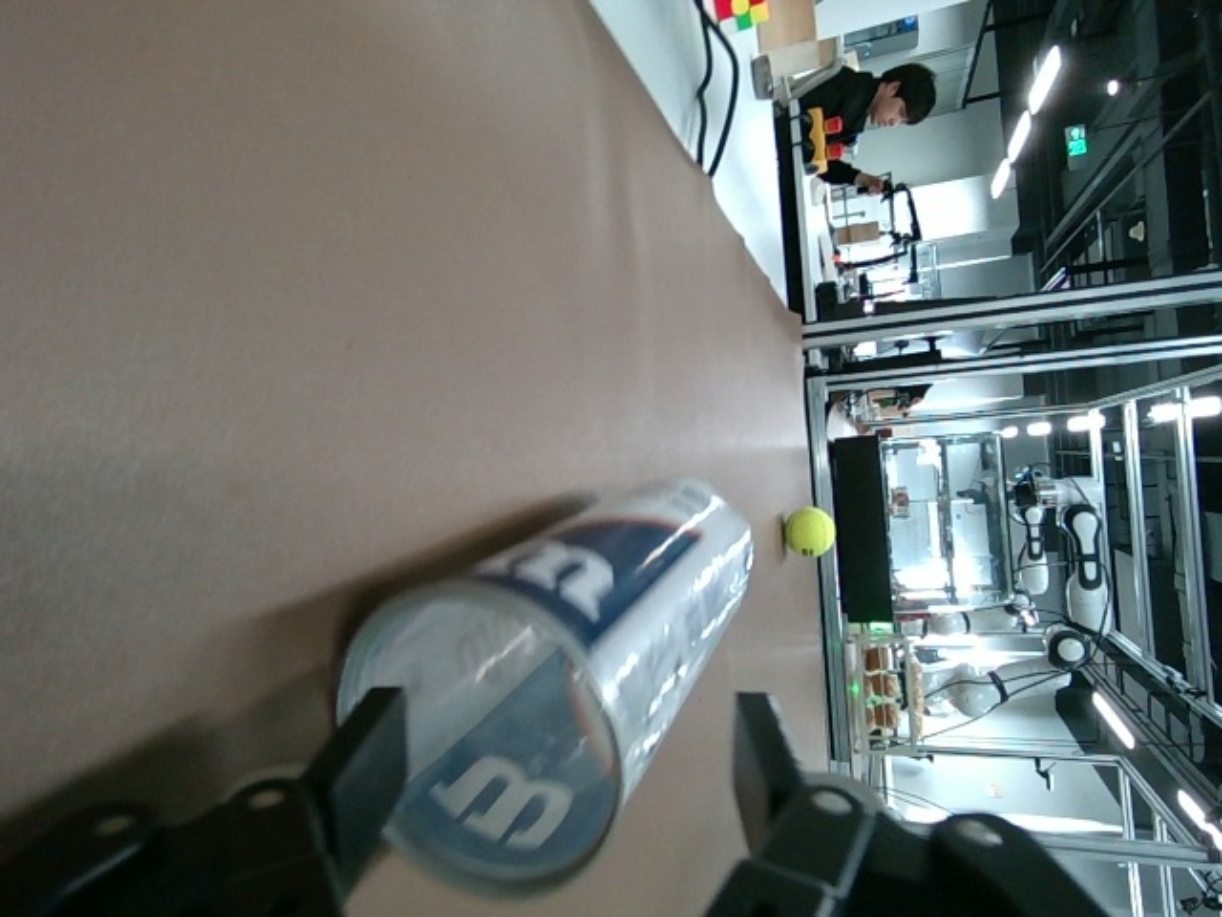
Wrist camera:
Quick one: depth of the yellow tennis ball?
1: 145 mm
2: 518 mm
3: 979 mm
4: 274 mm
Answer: 3
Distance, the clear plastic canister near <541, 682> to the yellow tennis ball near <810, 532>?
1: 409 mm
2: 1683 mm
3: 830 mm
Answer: 3
